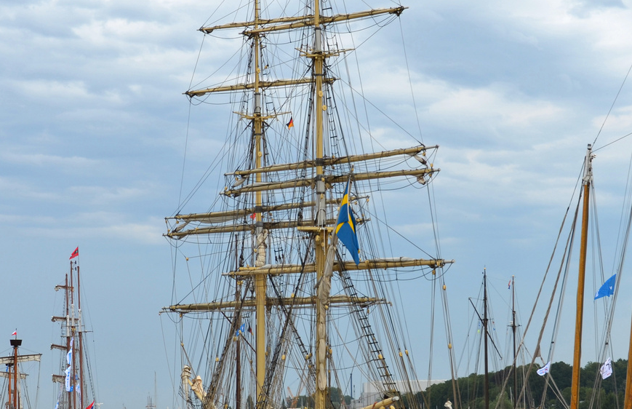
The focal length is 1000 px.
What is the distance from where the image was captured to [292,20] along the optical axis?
186 ft

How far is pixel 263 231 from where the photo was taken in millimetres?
58714

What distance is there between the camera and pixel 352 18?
168ft

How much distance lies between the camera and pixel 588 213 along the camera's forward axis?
5216cm

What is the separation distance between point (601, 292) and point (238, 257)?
861 inches

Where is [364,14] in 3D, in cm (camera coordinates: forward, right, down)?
(5107, 249, -965)

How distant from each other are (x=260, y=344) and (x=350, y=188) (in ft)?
37.7

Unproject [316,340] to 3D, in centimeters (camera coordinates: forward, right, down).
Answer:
(4255, 4, 581)

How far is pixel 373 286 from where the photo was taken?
156 feet

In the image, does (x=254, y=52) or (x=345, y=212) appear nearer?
(x=345, y=212)

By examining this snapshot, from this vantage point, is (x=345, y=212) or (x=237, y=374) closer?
(x=345, y=212)

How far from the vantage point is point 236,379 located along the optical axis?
60.3 m

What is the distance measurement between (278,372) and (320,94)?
47.0 feet

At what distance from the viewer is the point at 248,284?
5726cm

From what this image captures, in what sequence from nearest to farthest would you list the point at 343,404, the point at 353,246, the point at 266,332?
the point at 353,246 < the point at 343,404 < the point at 266,332

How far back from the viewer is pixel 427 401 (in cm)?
5117

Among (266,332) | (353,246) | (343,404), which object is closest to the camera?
(353,246)

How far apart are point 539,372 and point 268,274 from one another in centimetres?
1713

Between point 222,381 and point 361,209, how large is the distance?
43.6 ft

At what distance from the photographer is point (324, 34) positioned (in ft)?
162

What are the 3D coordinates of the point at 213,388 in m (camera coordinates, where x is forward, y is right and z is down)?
(50.67, -5.18, 9.29)

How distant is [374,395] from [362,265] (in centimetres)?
658

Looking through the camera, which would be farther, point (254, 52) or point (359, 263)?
point (254, 52)
